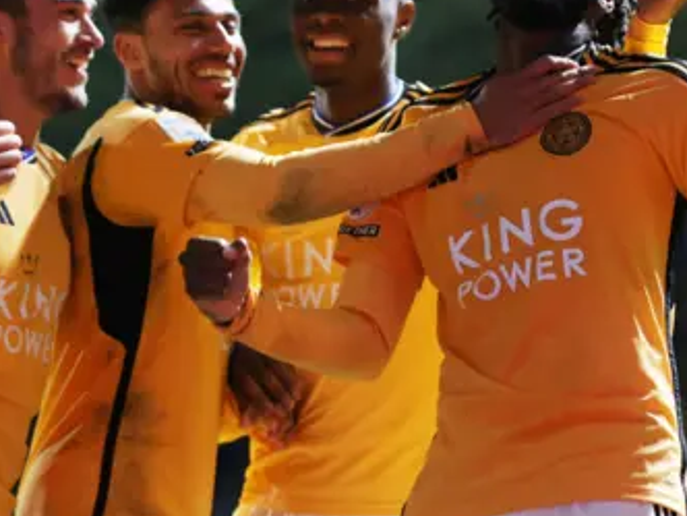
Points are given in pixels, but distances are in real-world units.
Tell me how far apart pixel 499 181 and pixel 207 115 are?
47.3 inches

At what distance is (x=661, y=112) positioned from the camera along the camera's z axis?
316cm

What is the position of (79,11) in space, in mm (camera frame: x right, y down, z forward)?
(-625, -585, 4036)

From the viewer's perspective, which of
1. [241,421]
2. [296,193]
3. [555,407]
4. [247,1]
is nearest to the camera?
[555,407]

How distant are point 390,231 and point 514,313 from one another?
1.46ft

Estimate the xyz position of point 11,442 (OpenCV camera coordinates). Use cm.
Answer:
(-72, 40, 374)

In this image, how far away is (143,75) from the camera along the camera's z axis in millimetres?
4282

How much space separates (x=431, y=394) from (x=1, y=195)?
118 centimetres

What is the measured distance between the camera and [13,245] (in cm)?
375

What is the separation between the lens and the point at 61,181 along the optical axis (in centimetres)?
397

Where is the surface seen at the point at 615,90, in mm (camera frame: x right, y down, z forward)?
(527, -325, 3240)

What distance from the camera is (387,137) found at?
136 inches

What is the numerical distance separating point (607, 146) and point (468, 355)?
47cm

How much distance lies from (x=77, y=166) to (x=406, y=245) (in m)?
0.91

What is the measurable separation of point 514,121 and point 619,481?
0.75m

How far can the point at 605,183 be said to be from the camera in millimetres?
3132

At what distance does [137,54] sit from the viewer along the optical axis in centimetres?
430

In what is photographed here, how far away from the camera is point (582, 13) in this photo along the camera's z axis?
342 centimetres

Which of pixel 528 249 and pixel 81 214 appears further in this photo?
pixel 81 214

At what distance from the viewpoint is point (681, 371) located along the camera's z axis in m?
18.6

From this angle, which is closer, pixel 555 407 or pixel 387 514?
pixel 555 407

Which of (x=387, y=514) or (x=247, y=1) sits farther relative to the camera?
(x=247, y=1)

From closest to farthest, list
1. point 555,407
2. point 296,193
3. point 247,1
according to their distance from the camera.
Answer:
point 555,407 → point 296,193 → point 247,1
